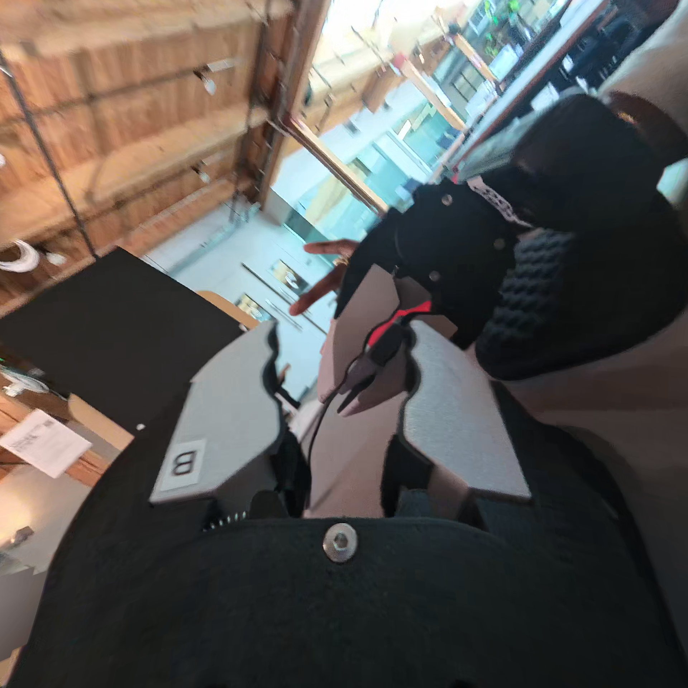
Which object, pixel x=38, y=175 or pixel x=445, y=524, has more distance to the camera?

My answer is pixel x=38, y=175.

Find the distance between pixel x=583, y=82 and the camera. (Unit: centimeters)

Looks like 202.5 cm.

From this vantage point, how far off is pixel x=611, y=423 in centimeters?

It's about 13.5 cm away.

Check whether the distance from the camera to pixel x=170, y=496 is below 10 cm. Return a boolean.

true

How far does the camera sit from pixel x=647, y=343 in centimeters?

About 14.6 cm.

